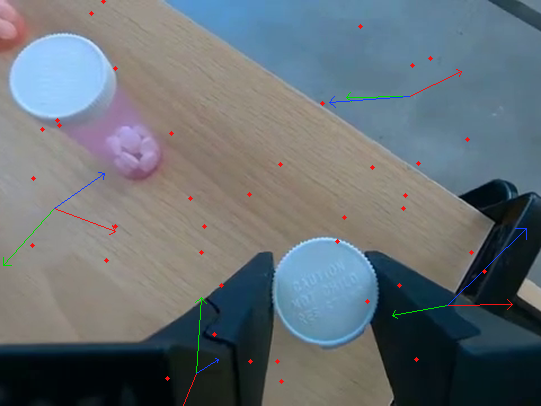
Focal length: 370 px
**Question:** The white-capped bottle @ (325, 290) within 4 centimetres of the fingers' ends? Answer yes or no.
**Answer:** yes

